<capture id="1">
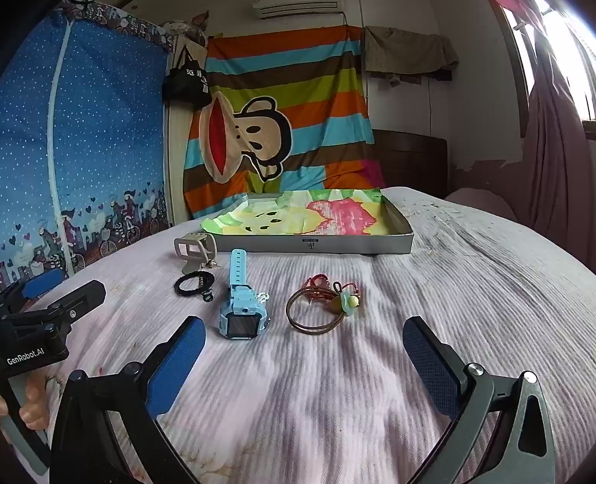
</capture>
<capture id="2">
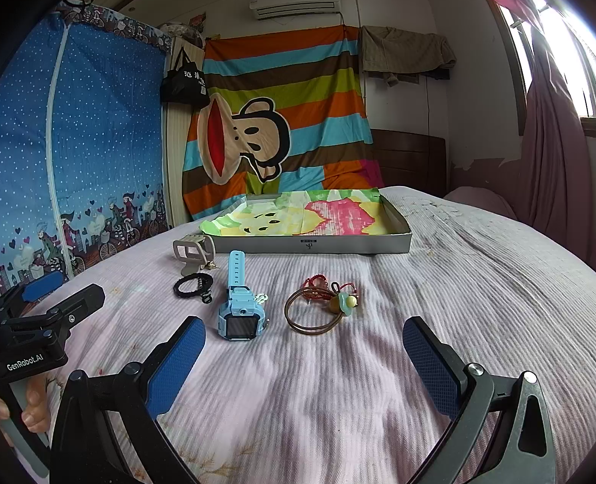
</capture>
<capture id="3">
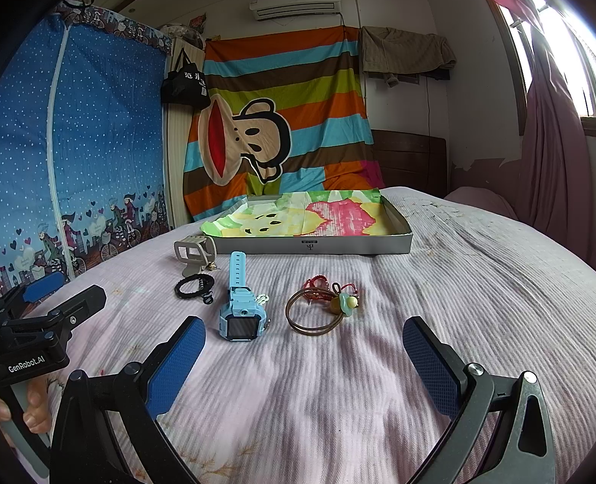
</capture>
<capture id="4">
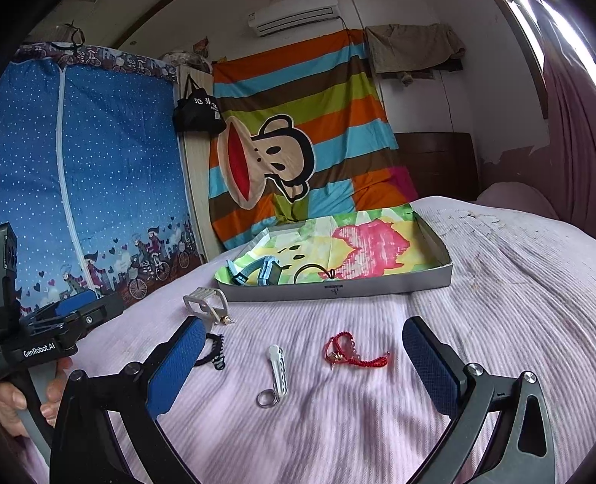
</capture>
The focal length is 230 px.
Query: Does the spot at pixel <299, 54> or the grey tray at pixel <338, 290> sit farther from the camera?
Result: The spot at pixel <299, 54>
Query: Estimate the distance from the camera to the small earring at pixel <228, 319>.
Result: 28.2 centimeters
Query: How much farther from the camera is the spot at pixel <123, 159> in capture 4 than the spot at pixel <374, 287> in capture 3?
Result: 53.2 centimeters
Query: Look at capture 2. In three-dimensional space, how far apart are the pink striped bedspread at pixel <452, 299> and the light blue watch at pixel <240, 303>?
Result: 21.3 centimeters
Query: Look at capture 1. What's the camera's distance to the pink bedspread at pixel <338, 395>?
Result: 14.2 centimeters
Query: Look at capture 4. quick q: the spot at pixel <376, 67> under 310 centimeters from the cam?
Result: Yep
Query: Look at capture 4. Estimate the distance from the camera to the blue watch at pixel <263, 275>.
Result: 33.2 centimeters
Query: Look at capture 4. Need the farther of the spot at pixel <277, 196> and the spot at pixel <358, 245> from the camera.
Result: The spot at pixel <277, 196>
